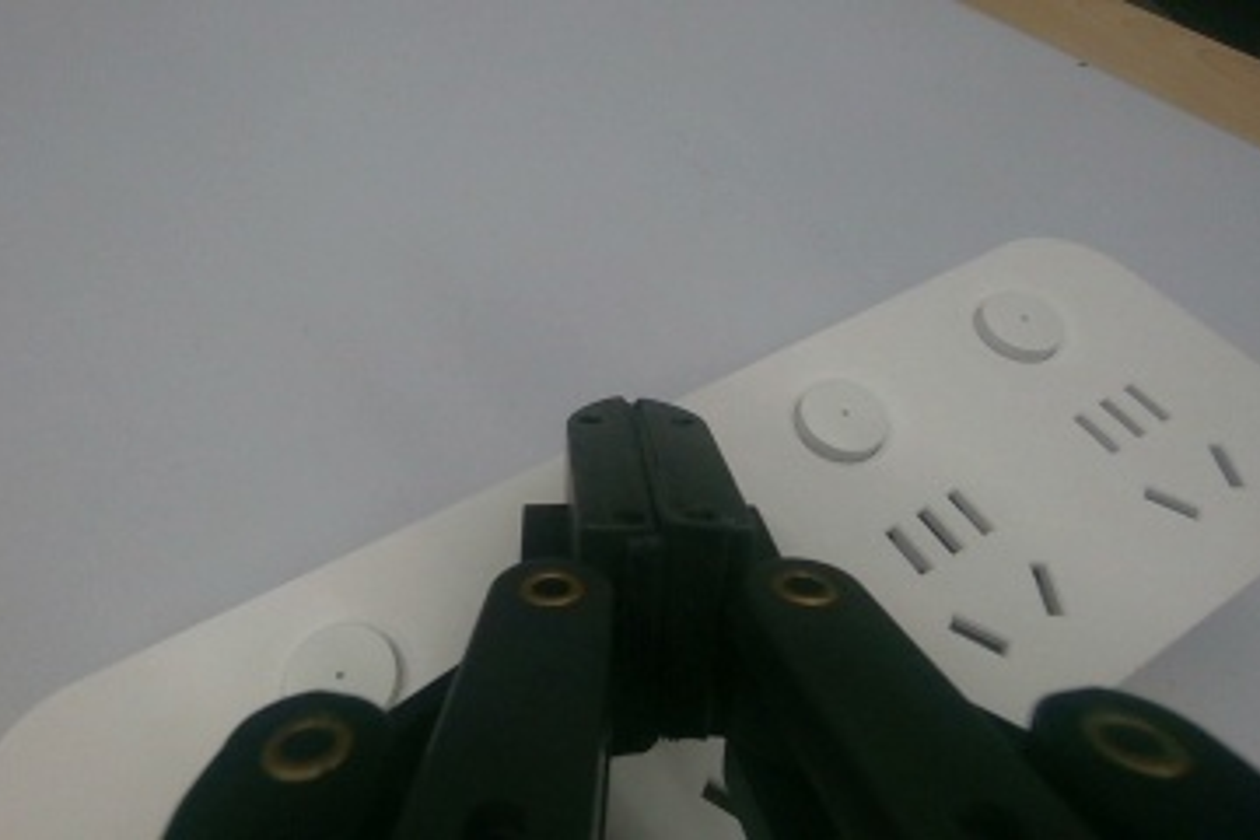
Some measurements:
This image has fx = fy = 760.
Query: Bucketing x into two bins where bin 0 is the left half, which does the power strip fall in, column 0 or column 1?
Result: Column 1
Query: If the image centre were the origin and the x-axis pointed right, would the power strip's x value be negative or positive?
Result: Positive
